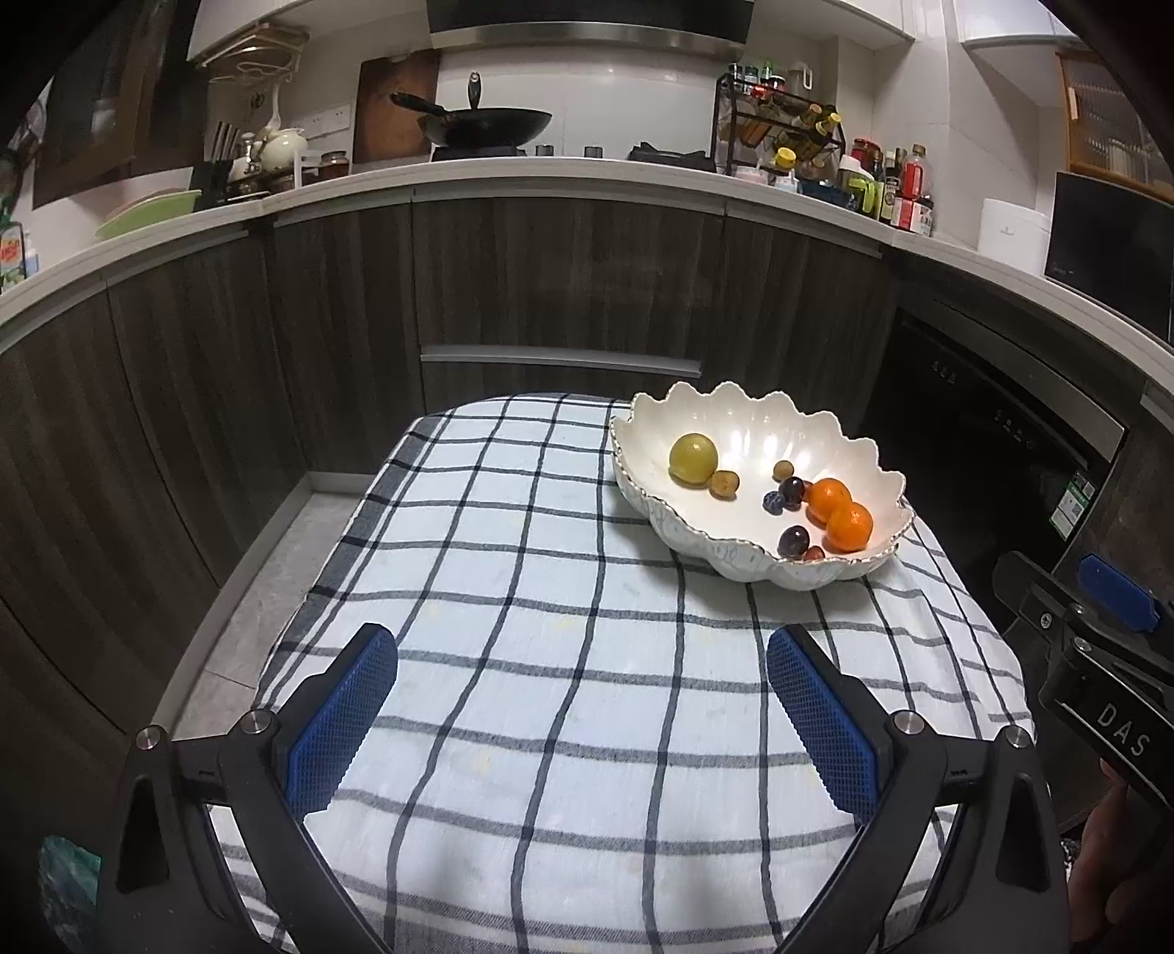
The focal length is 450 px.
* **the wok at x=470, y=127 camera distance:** 717 mm.
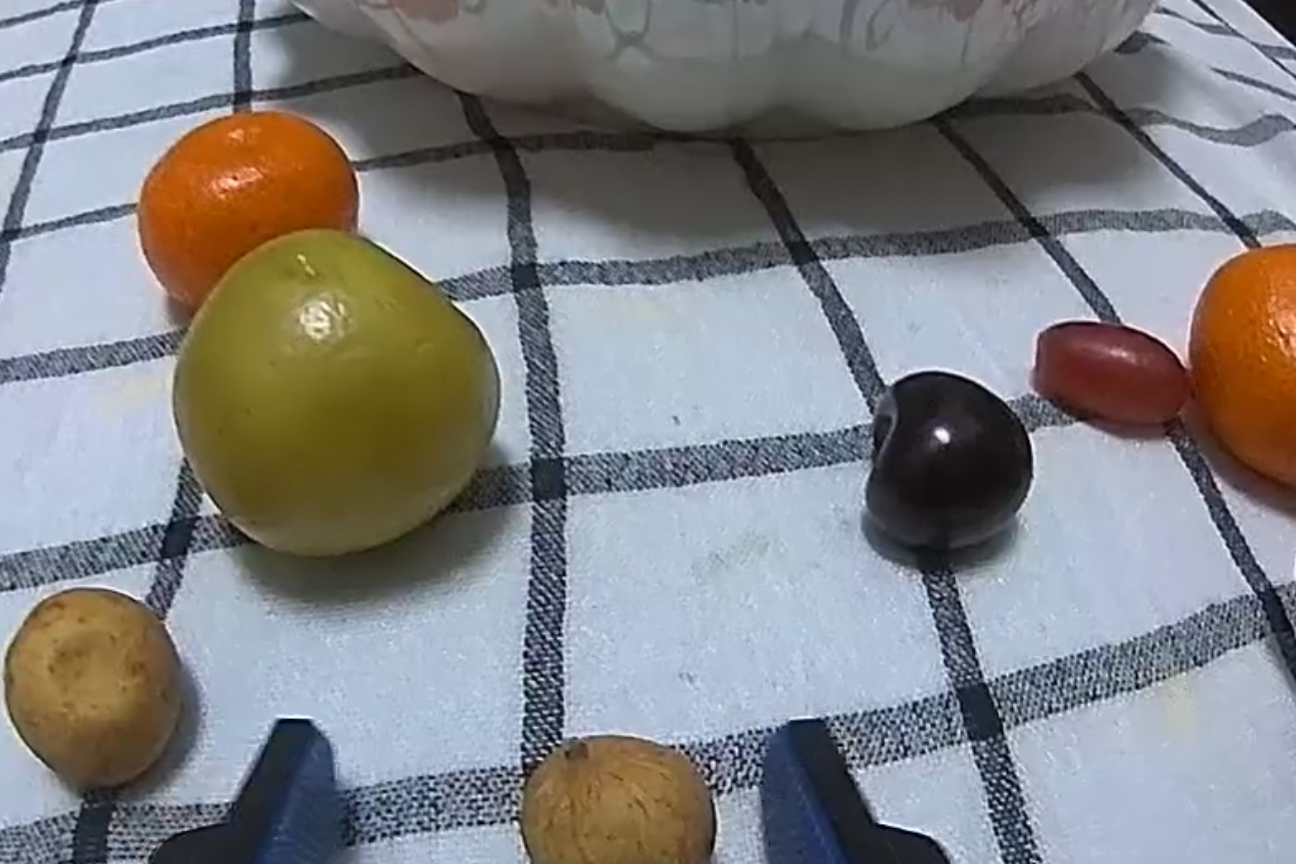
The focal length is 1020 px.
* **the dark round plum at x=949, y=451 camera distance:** 141 mm.
